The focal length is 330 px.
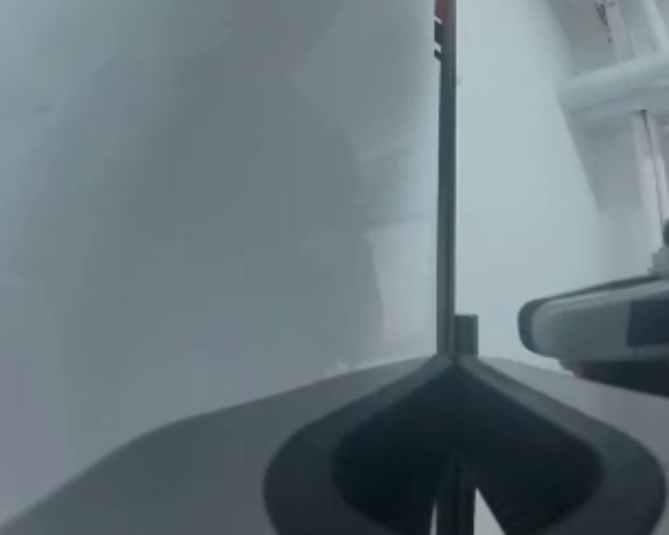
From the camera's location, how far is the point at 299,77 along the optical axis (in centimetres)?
19.4

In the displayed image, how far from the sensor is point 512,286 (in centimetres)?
88.2

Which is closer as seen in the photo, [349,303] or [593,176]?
[349,303]

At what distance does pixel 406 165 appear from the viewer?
0.24 m

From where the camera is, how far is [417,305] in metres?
0.25

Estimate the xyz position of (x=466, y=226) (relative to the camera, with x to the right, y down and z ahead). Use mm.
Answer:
(319, -94, 768)

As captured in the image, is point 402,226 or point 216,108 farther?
point 402,226

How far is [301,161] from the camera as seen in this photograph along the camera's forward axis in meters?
0.20

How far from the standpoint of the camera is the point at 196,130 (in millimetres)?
168

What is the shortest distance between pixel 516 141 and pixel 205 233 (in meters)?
1.07

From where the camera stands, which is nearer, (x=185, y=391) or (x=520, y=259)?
(x=185, y=391)

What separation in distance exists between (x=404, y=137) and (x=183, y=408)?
0.23m

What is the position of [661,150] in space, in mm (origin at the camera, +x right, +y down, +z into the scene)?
(1548, -515, 1005)

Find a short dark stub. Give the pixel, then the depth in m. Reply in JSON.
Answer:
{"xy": [461, 334], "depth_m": 0.266}

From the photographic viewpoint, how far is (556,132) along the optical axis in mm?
1103

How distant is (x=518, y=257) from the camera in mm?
904

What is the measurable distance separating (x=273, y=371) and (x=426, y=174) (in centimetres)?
18.1

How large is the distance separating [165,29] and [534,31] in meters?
1.58
